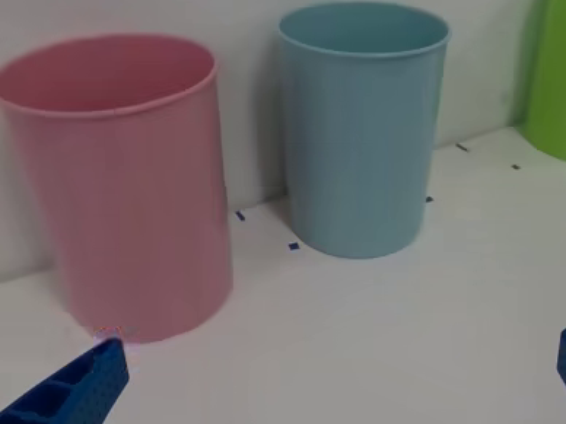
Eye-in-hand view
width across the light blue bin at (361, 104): 14.5 cm
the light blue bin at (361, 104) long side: 26.7 cm
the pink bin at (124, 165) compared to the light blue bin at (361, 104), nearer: The pink bin
